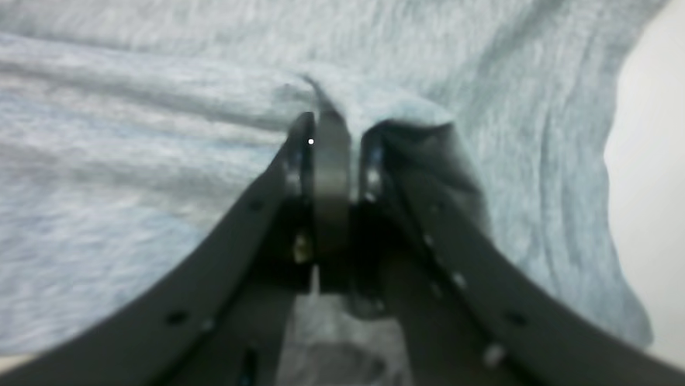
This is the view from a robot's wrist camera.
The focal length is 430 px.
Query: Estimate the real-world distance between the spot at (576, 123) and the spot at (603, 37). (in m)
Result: 0.031 meters.
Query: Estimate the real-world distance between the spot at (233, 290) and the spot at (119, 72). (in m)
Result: 0.099 meters.
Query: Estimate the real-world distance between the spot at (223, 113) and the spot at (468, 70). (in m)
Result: 0.080 meters.
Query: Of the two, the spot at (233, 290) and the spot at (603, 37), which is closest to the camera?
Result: The spot at (233, 290).
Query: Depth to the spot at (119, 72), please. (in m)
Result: 0.132 meters.
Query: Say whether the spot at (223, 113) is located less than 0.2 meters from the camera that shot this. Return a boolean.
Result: True
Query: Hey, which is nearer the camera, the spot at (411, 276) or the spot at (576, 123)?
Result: The spot at (411, 276).
